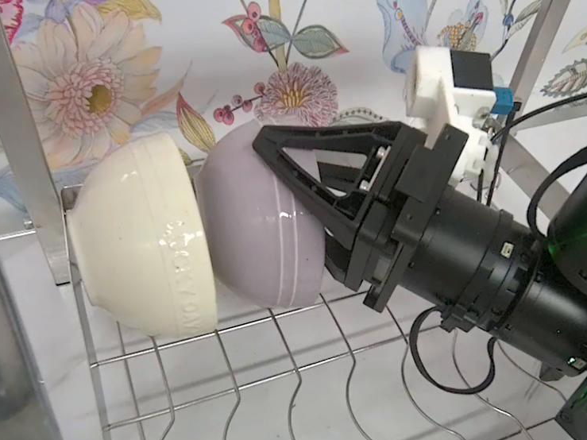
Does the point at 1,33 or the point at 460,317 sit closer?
the point at 460,317

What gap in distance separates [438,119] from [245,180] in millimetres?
113

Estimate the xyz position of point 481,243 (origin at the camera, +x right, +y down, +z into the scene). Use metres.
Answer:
(0.094, 0.012, 0.259)

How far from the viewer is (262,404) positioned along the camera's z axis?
13.61 inches

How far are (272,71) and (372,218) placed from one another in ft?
0.945

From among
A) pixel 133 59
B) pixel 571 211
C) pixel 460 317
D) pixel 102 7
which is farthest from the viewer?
pixel 133 59

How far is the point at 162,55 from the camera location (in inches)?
18.39

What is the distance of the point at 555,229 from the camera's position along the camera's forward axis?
0.239 meters

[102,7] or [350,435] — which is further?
[102,7]

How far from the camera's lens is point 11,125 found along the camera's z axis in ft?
1.062

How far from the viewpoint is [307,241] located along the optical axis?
0.983 ft

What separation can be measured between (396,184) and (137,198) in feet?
0.424

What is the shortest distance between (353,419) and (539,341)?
138 mm

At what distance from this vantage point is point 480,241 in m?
0.260

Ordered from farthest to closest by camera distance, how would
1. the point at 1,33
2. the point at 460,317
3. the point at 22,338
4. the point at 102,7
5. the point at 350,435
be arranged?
1. the point at 102,7
2. the point at 350,435
3. the point at 1,33
4. the point at 460,317
5. the point at 22,338

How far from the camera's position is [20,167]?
0.341 m

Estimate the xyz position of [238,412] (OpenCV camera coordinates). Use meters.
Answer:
(-0.035, 0.119, 0.341)

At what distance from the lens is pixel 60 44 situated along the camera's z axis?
43.2 cm

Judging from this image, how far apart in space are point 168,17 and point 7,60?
0.571 feet

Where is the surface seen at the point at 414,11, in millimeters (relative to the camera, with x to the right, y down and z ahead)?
(119, -184, 542)

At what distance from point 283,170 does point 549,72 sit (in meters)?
0.508

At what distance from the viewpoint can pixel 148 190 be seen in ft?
0.922
